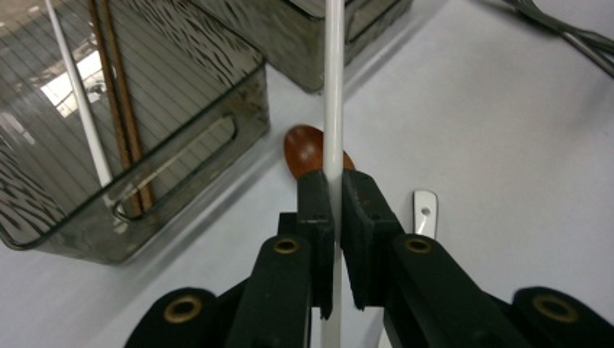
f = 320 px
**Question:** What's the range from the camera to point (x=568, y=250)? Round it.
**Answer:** 22 cm

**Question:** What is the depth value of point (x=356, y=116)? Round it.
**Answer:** 26 cm

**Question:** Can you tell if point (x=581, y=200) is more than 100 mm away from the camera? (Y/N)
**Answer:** Y

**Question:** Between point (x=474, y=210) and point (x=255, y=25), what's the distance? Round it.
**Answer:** 22 cm

